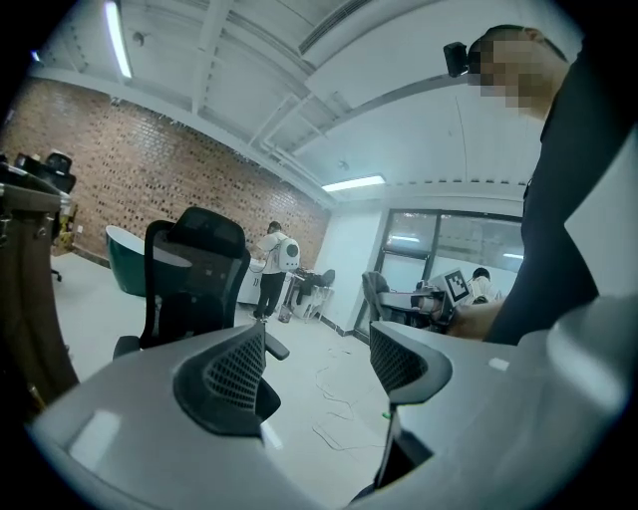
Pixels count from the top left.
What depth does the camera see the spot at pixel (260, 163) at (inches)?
95.2
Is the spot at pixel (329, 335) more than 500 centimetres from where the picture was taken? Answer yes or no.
No
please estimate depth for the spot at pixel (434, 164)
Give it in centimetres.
170.1
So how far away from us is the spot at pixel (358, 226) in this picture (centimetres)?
312.1
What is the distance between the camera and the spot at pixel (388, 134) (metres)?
1.551
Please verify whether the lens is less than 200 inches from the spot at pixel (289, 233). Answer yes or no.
Yes
